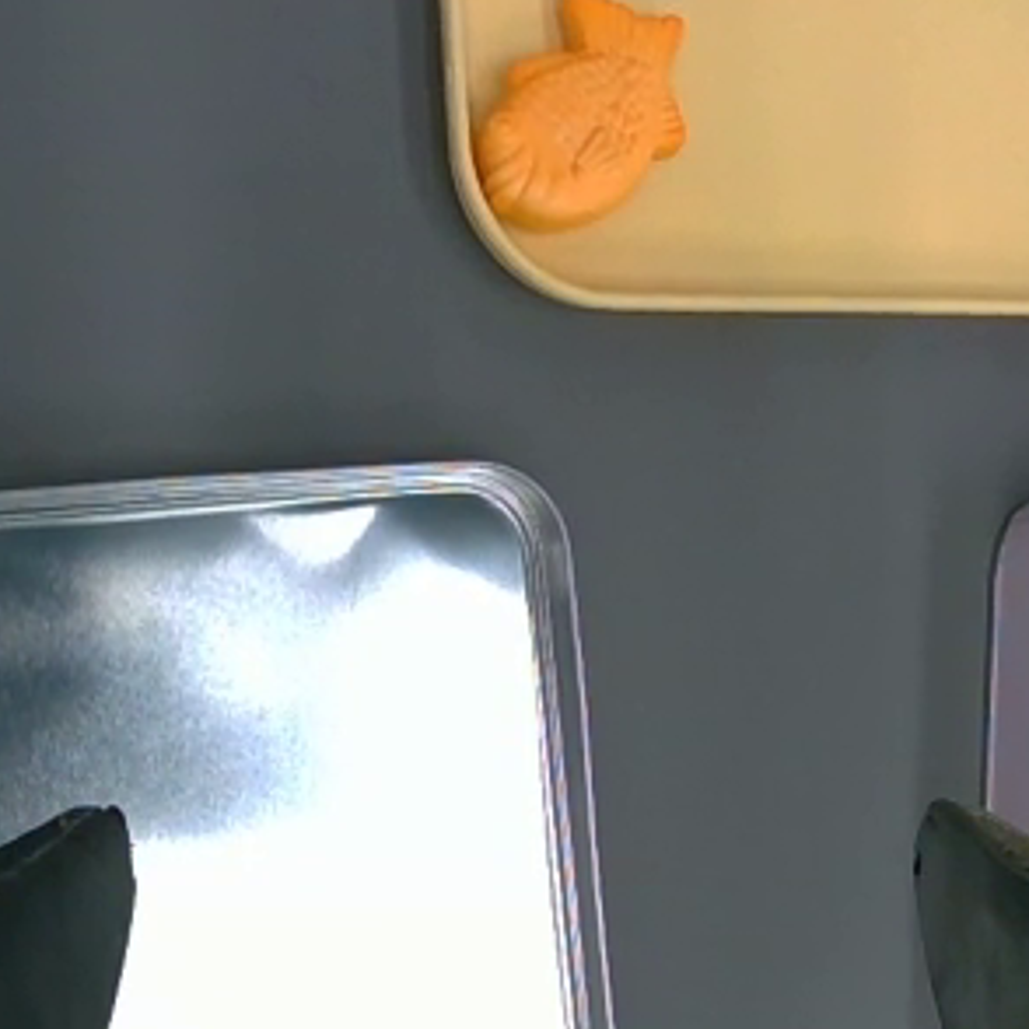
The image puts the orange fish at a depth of 28.8 centimeters.
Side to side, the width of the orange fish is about 3.7 centimeters.
